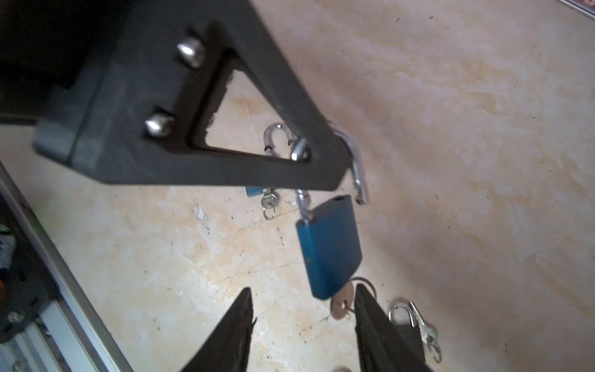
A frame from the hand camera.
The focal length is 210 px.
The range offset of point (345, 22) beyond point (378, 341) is 25.5 cm.
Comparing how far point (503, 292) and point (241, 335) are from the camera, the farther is point (503, 292).
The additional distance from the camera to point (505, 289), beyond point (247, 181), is 15.0 cm.
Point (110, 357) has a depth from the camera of 23.2 cm.
